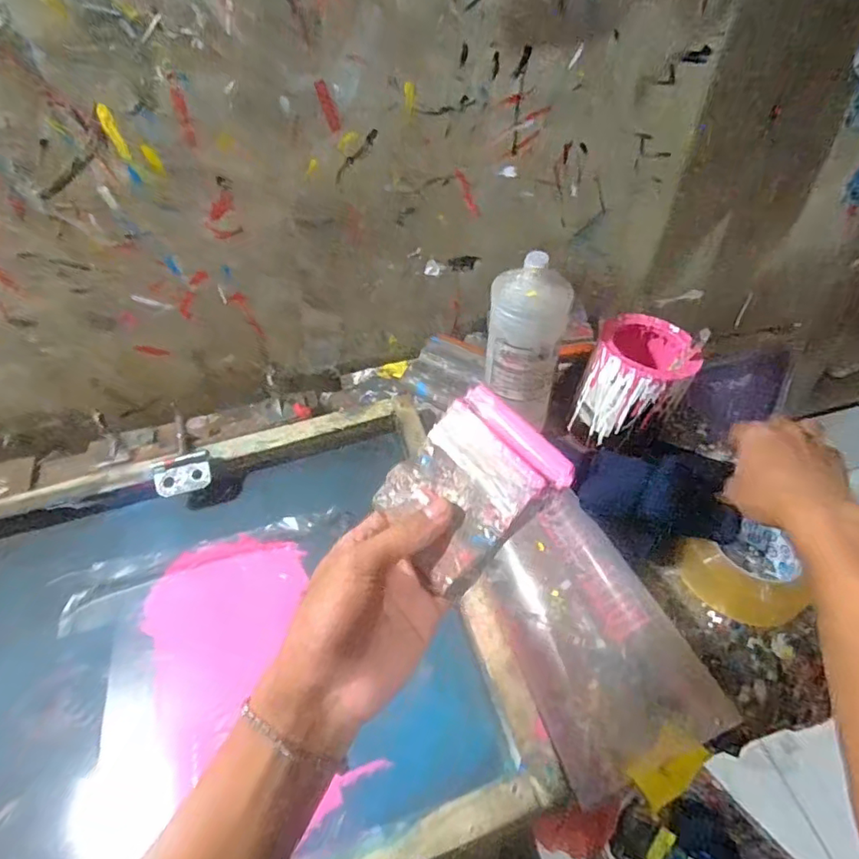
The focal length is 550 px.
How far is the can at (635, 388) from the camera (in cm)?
63.9
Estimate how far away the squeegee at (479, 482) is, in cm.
30.3
